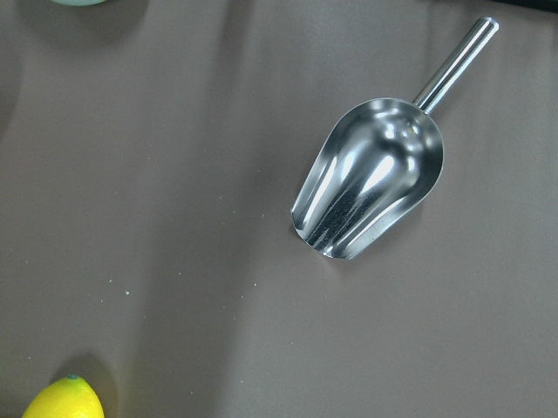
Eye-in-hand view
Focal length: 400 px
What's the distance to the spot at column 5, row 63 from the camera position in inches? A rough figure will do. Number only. 16
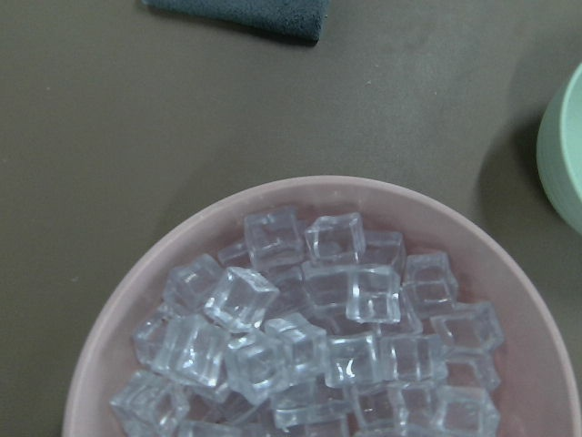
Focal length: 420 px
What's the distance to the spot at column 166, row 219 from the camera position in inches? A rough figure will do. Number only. 10
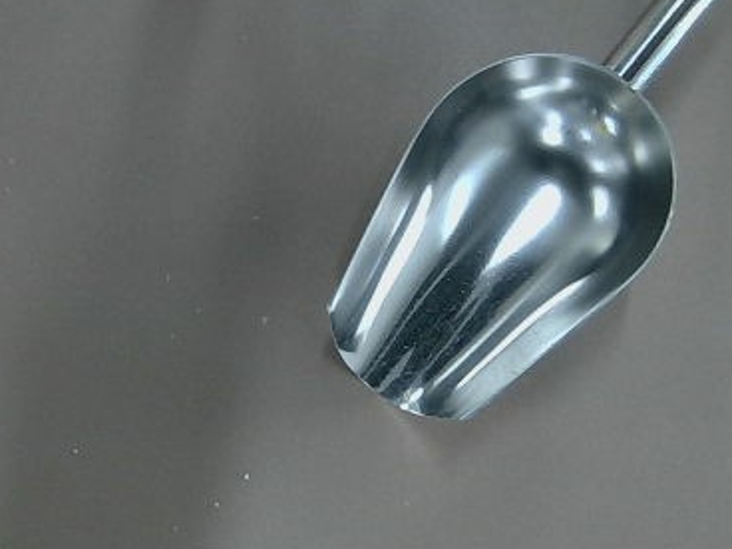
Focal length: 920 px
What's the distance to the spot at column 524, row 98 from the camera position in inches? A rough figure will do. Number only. 14
